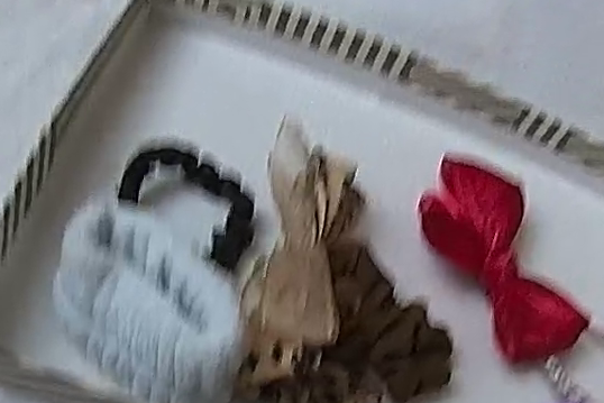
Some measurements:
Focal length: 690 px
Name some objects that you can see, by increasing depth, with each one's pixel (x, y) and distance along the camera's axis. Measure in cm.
beige bow scrunchie: [289, 308]; 24.0 cm
black hair tie: [231, 240]; 29.6 cm
red bow hair tie: [474, 219]; 32.0 cm

